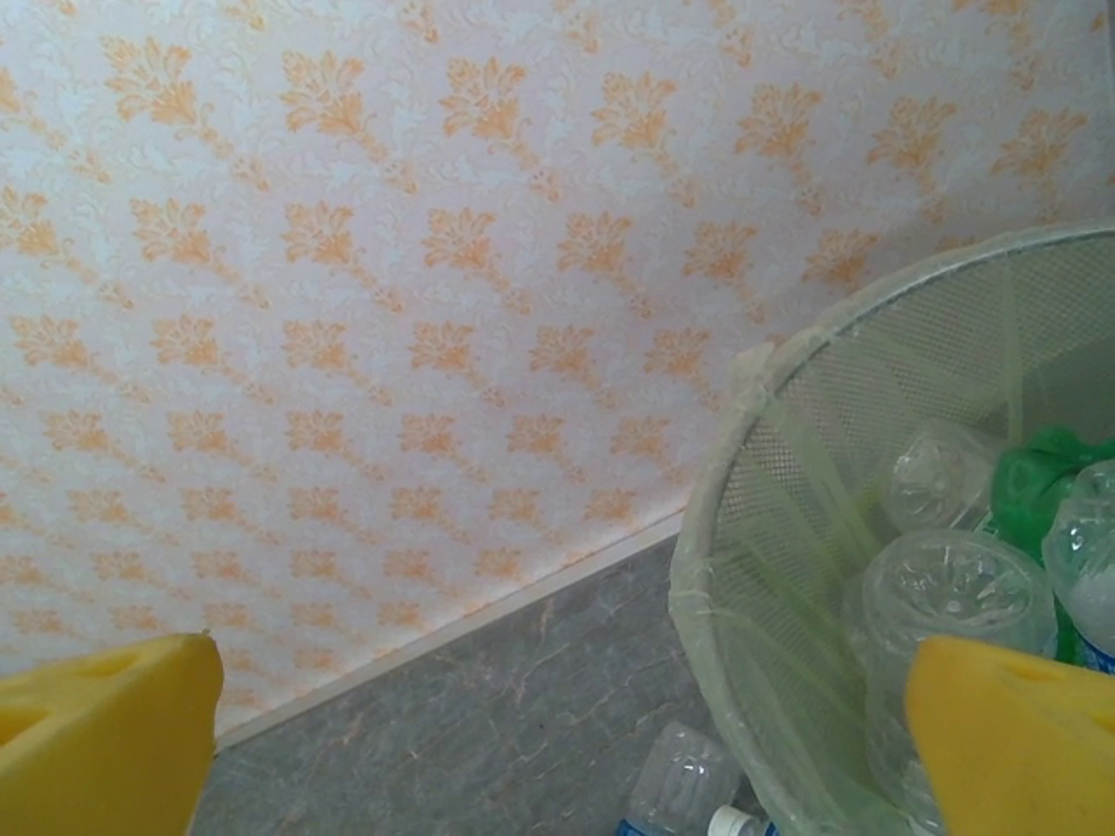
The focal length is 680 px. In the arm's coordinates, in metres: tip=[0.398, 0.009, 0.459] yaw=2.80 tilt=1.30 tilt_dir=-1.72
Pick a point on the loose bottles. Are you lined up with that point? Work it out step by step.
Loose bottles: at (680, 784)
Going straight down, the gripper lands: below the picture
Error right in the picture ≈ -0.174 m
Error up in the picture ≈ 0.106 m
Picture right, in the arm's axes = (cos(yaw), sin(yaw)) = (cos(2.80), sin(2.80)) = (-0.942, 0.335)
Picture up, in the arm's axes = (-sin(yaw), cos(yaw)) = (-0.335, -0.942)
Move = error right * picture right + error up * picture up = -0.174 * (-0.942, 0.335) + 0.106 * (-0.335, -0.942) = (0.128, -0.158) m
Target = tip + move = (0.398, 0.009) + (0.128, -0.158) = (0.526, -0.149) m
Length of the move = sqrt(0.128^2 + (-0.158)^2) = 0.203 m
Lined up (within 0.02 m)? 0.203 >= 0.02, so no
